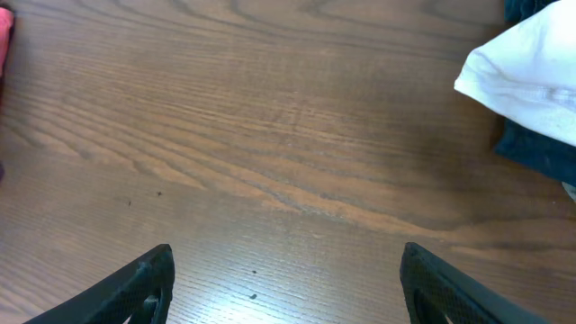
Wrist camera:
Operator: What would it take, sideways and vertically, for the arm to point at the white garment at <517, 76> in m? Leave out the unit. Count right and up as positive.
Robot: [+0.184, +0.036]
Operator: How far in the gripper's pointing direction does the white garment at <517, 76> lie beyond the fingertips in m? Leave out the unit.
Robot: 0.168
